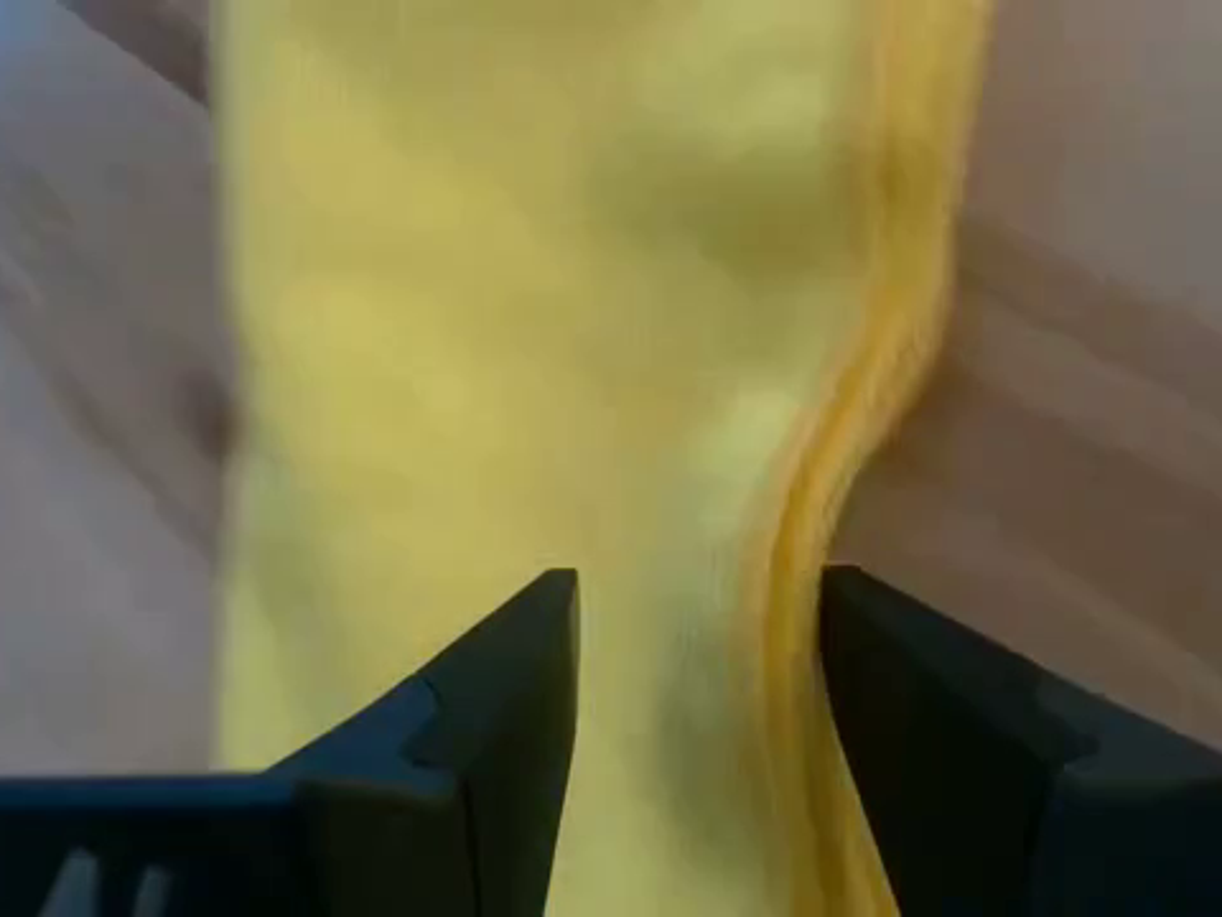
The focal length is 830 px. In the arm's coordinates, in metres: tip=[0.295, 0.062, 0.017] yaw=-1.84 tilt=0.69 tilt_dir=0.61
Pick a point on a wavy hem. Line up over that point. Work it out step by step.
Wavy hem: at (821, 485)
Going straight down, the gripper lands at: (753, 593)
Gap right in the image ≈ 0.010 m
Gap up in the image ≈ 0.016 m
Image right, in the arm's axes = (cos(yaw), sin(yaw)) = (cos(-1.84), sin(-1.84)) = (-0.266, -0.964)
Image up, in the arm's axes = (-sin(yaw), cos(yaw)) = (0.964, -0.266)
Move = gap right × image right + gap up × image up = 0.010 × (-0.266, -0.964) + 0.016 × (0.964, -0.266) = (0.013, -0.014) m
Goal = tip + move = (0.295, 0.062) + (0.013, -0.014) = (0.308, 0.048) m
Distance to move = √(0.013² + (-0.014)²) = 0.019 m
Lined up before the move (within 0.02 m)? 0.019 < 0.02, so yes
